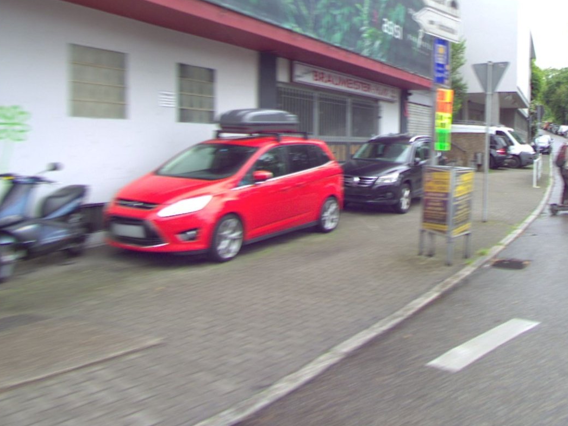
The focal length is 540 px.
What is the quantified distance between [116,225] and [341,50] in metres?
6.86

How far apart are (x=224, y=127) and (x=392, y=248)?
10.5ft

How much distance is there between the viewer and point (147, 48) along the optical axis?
8791 mm

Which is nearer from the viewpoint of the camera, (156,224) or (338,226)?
(156,224)

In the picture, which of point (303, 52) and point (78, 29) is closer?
point (78, 29)

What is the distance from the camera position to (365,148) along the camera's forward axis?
13.2 meters

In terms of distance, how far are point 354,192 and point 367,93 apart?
4.80 meters

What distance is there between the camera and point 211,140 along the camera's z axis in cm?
899

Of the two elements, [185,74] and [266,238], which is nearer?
[266,238]

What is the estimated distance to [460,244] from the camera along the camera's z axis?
8550mm

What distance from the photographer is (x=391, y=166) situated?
1170cm

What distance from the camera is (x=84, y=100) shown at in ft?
26.4

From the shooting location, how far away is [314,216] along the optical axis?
9.22 m

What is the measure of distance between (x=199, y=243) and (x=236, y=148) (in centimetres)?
193

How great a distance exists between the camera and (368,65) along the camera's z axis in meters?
13.2

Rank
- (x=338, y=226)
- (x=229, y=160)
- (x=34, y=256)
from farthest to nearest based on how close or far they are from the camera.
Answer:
(x=338, y=226) > (x=229, y=160) > (x=34, y=256)

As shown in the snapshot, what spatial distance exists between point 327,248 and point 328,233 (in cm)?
133

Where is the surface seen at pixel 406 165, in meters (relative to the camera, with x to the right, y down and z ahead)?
(2.76, -1.02, 11.87)

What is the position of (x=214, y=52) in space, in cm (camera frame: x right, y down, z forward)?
(-127, -287, 1010)

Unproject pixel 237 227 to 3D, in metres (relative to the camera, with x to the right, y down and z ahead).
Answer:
(-0.61, 0.18, 7.56)

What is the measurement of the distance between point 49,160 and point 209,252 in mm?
2529

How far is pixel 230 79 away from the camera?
1050 cm

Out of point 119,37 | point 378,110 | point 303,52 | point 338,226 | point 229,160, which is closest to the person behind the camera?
point 119,37
